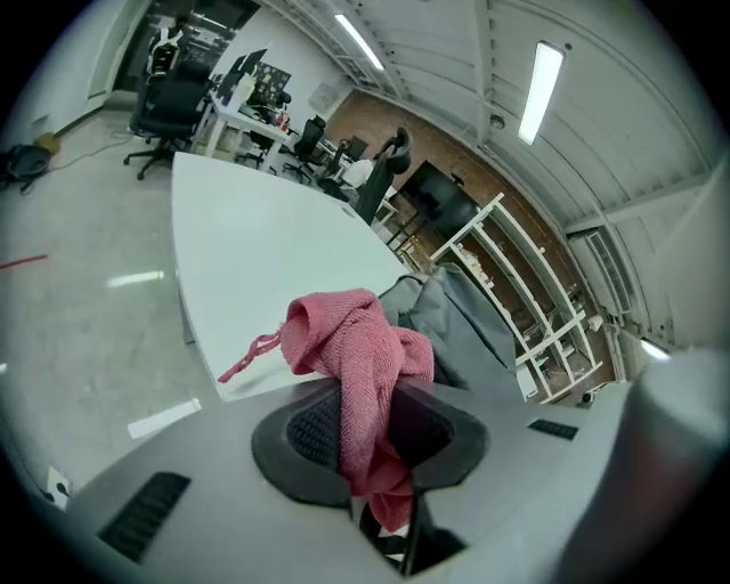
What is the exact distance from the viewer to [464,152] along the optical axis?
2343 mm

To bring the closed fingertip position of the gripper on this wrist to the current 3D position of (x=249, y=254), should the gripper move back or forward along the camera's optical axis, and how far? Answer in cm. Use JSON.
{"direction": "forward", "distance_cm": 8.3}

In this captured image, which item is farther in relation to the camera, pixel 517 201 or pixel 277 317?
pixel 517 201

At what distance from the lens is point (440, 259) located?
110.83 inches

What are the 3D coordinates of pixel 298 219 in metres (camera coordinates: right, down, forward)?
(-0.143, -0.155, 0.335)

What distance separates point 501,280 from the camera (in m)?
2.35

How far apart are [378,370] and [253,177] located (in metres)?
0.47

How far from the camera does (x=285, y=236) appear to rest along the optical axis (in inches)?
10.68

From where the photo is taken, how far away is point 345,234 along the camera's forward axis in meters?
0.46

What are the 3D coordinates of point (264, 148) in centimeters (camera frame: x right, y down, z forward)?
(-148.8, -210.1, 186.2)

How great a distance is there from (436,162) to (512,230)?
1.84 meters

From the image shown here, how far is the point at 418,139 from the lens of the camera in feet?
8.77

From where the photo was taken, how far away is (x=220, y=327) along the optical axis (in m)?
0.12

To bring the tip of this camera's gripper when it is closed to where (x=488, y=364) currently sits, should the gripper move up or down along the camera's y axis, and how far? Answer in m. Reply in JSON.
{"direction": "down", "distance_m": 0.073}

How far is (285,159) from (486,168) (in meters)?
3.83

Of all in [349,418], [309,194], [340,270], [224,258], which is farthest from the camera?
[309,194]

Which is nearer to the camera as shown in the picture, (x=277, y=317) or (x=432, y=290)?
(x=277, y=317)

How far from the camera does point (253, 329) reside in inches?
5.72

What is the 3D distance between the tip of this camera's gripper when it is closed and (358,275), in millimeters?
271

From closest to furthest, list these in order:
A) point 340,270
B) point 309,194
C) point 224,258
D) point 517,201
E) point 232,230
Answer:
point 224,258 < point 232,230 < point 340,270 < point 309,194 < point 517,201

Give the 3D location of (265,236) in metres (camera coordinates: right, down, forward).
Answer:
(-0.154, -0.085, 0.235)

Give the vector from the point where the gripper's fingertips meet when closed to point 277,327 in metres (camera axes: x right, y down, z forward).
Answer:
(-0.099, -0.017, 0.055)

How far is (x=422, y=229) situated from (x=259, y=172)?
9.582 ft

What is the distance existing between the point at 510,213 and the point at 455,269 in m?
3.08

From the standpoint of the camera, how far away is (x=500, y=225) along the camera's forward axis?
7.361ft

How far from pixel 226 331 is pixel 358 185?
2.76 meters

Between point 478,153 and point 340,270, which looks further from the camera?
point 478,153
